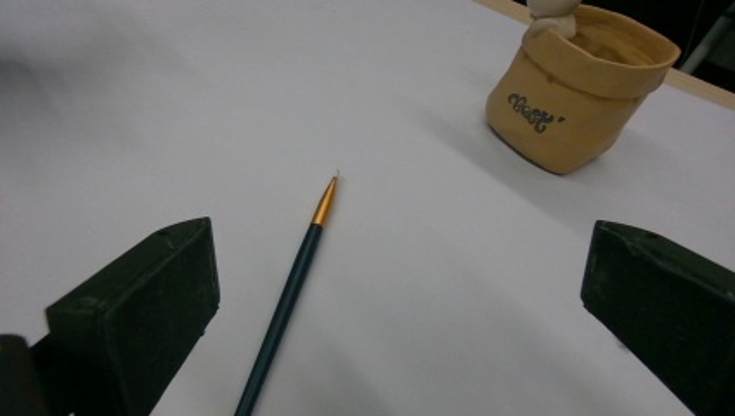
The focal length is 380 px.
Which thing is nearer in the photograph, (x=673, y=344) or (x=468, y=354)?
(x=673, y=344)

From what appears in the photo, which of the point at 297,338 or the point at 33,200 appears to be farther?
the point at 33,200

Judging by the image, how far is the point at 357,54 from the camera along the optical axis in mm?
332

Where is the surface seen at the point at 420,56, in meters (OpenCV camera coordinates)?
(0.048, -0.135, 0.337)

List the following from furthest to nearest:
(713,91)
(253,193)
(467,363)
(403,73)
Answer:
(713,91) → (403,73) → (253,193) → (467,363)

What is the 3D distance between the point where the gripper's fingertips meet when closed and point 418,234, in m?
0.10

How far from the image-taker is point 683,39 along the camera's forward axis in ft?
5.09

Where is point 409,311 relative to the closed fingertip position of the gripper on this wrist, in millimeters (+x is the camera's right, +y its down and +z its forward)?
(11, 42, 63)

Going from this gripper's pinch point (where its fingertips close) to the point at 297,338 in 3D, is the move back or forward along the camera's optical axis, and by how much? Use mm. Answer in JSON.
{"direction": "forward", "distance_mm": 51}

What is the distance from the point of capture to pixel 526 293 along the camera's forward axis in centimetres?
18.6

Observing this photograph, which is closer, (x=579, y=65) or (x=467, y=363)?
(x=467, y=363)

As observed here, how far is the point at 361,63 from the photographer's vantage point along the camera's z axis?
322 millimetres

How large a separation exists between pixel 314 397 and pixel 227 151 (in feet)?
0.52

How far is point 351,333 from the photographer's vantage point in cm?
16.6

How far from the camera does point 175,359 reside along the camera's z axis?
0.230 feet

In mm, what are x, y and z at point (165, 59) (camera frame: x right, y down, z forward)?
(-163, -120, 304)

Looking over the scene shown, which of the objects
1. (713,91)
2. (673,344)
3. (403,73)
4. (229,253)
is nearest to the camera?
(673,344)

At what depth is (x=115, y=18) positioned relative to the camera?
343mm

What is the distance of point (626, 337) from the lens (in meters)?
0.08

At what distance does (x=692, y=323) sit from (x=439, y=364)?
0.11 metres

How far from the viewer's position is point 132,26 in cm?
33.7

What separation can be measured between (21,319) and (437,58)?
1.083ft

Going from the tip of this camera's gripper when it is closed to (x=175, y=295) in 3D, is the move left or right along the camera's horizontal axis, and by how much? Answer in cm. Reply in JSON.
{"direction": "left", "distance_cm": 4.4}

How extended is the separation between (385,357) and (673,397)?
0.12 meters

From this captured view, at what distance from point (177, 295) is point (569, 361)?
16.5cm

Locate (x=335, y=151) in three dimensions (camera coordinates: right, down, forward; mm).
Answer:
(-20, -36, 245)

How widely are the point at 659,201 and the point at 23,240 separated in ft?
1.17
